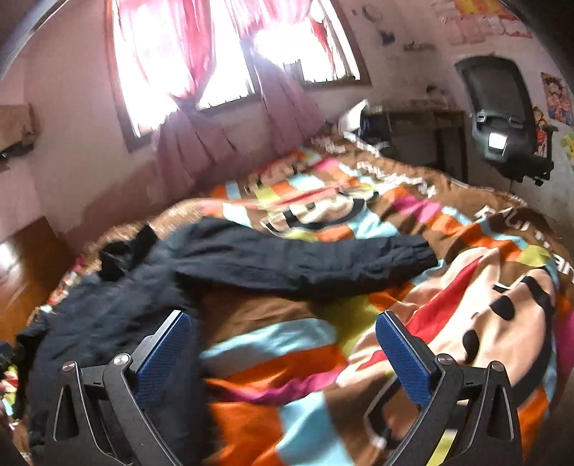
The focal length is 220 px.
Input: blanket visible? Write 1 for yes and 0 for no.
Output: 1
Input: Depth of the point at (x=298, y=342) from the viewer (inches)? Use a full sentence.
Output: The estimated depth of the point at (x=298, y=342) from the camera is 9.9 inches.
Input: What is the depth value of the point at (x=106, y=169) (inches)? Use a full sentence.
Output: The z-distance from the camera to the point at (x=106, y=169) is 38.8 inches.
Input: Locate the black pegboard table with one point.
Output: I'd need a view that shows the black pegboard table, and this one doesn't.
